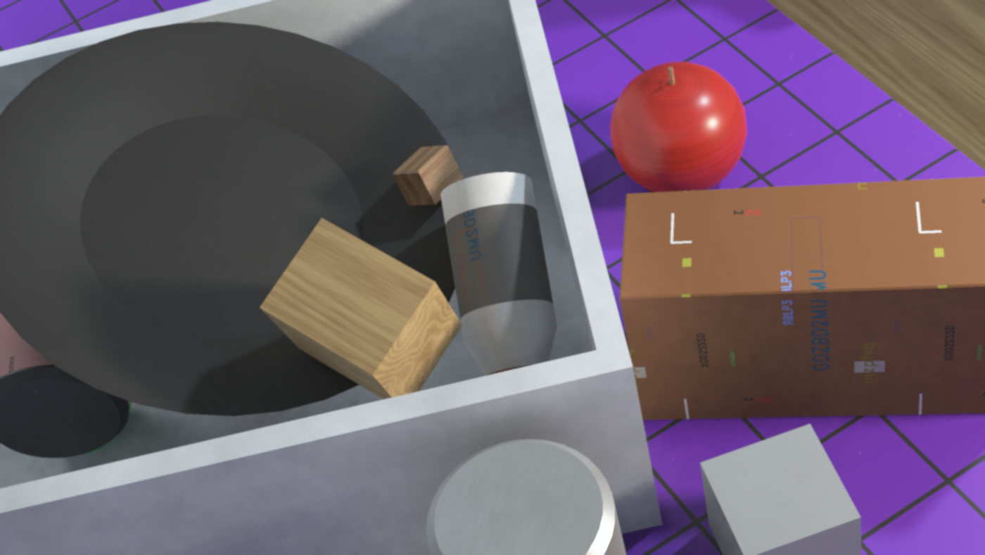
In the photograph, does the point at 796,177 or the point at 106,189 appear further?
the point at 796,177

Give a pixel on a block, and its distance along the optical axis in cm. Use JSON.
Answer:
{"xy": [362, 313], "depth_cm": 64.8}

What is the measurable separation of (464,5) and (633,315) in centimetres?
23.5

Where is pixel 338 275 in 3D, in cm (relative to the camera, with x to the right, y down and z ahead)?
(-6.4, -0.1, 65.6)

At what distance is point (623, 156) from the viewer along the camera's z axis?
822 millimetres

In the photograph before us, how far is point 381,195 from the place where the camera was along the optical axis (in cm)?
77.3

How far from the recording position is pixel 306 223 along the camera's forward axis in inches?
29.94

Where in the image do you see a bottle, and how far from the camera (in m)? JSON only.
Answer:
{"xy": [499, 270], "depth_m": 0.704}

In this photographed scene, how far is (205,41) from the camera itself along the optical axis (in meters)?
0.80

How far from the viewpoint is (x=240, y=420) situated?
79.9 centimetres

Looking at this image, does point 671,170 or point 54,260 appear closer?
point 54,260

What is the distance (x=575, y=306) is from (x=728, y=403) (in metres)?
0.11

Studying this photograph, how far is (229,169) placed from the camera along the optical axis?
2.532 feet

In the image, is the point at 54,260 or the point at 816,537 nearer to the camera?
the point at 816,537

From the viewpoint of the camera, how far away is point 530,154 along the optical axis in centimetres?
88.5

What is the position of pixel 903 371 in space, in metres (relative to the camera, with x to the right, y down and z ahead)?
(0.184, 0.042, 0.708)

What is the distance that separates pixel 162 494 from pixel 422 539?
0.394ft

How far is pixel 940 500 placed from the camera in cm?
70.2

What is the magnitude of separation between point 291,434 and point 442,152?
0.18 metres
